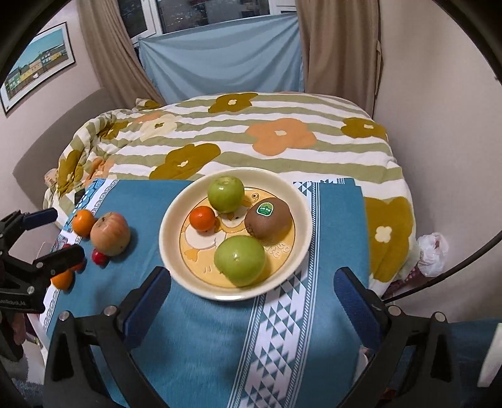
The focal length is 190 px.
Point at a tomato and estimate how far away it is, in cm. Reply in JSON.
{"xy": [203, 218], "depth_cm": 25.0}
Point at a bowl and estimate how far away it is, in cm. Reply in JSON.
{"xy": [187, 251], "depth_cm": 25.2}
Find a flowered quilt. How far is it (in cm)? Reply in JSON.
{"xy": [300, 136], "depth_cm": 71.4}
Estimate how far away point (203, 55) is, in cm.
106.7
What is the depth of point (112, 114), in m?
1.073
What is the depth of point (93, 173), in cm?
82.4
